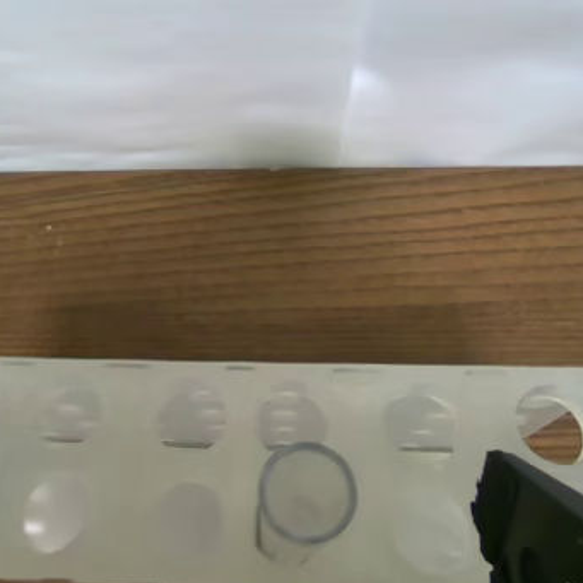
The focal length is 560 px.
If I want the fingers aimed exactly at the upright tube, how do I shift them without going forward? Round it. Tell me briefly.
1 inch to the right and 1 inch down.
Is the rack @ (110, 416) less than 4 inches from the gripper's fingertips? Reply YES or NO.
YES
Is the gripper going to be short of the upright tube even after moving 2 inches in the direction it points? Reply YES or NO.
NO
